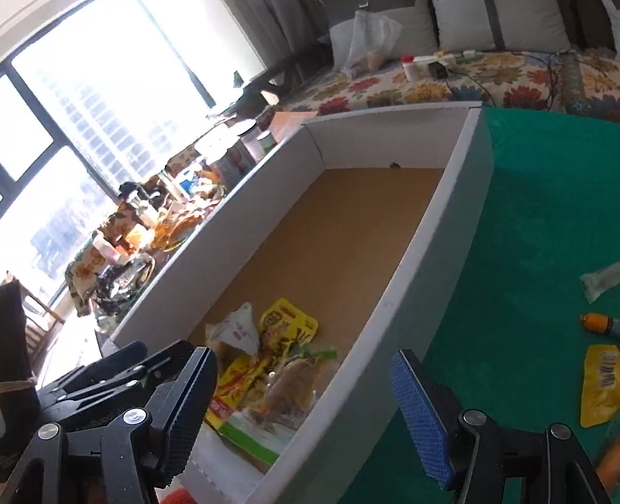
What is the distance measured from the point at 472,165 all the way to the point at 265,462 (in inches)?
14.25

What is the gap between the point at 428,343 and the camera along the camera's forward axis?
264 mm

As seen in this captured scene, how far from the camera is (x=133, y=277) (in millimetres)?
697

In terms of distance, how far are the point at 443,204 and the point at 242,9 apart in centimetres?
180.6

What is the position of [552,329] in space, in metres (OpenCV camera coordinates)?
(0.215, 0.065, 0.214)

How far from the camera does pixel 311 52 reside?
1.554 metres

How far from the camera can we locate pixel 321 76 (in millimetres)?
1516

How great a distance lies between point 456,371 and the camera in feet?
0.791

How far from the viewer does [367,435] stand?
20.9cm

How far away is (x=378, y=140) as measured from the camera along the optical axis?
0.466 meters

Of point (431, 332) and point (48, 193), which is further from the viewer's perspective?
point (48, 193)

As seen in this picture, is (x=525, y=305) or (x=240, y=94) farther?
(x=240, y=94)

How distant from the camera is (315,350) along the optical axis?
32.4 cm

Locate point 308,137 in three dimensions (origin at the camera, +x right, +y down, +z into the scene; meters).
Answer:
(-0.002, -0.203, 0.543)

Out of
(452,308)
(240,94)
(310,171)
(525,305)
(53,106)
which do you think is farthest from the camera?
(53,106)

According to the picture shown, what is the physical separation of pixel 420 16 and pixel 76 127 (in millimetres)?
2872

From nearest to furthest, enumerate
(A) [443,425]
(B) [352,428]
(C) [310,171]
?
(A) [443,425] → (B) [352,428] → (C) [310,171]

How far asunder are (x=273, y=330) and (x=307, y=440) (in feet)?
0.669

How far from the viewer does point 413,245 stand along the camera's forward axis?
227 millimetres

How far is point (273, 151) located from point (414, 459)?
466 millimetres

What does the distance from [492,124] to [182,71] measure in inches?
122.90

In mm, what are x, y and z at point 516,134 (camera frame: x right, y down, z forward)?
(329, -190, 404)

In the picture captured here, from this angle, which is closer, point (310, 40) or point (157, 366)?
point (157, 366)
